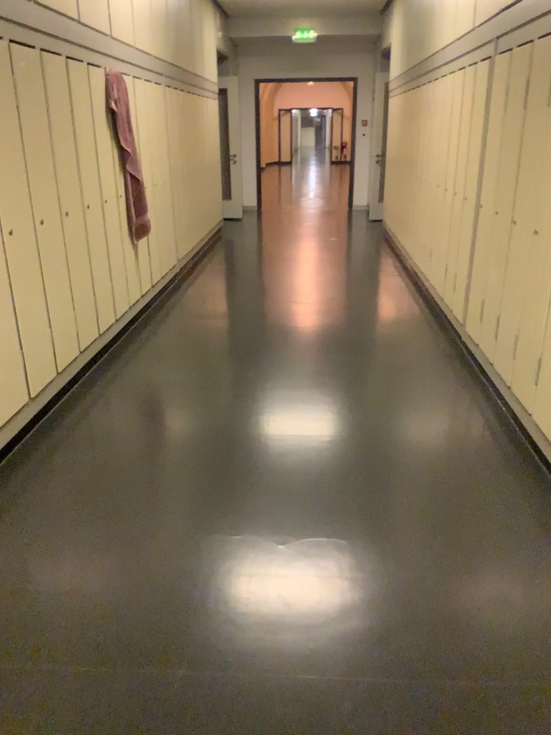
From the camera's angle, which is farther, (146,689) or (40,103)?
(40,103)

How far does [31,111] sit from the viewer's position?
9.23 feet

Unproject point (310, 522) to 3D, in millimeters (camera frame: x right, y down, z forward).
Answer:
(135, 616, 2287)

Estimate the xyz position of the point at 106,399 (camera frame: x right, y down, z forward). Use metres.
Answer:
(-0.93, 0.22, 3.35)

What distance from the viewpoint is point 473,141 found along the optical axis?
3.66 meters

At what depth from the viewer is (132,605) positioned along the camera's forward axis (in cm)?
190

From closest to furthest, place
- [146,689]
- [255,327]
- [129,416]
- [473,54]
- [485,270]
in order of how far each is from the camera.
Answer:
[146,689] → [129,416] → [485,270] → [473,54] → [255,327]

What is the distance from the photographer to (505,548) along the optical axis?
215cm

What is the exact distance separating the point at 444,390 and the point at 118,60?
9.69 feet

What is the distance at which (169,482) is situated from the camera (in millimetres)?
2559

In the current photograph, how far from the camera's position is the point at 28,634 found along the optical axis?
1794 mm

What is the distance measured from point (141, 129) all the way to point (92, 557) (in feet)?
11.5

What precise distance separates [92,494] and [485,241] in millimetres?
2456

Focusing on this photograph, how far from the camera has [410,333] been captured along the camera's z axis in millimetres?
4375

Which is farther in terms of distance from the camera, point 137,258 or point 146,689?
point 137,258

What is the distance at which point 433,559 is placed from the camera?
208 cm

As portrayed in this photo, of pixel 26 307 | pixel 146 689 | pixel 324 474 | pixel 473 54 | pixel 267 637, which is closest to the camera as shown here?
pixel 146 689

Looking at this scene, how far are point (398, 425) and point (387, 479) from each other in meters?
0.51

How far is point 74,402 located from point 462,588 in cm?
222

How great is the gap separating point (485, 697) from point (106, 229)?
130 inches

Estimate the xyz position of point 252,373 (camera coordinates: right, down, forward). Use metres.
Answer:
(-0.13, 0.08, 3.70)

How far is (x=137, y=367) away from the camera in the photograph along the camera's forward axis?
12.5 ft

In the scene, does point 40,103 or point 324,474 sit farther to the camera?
point 40,103
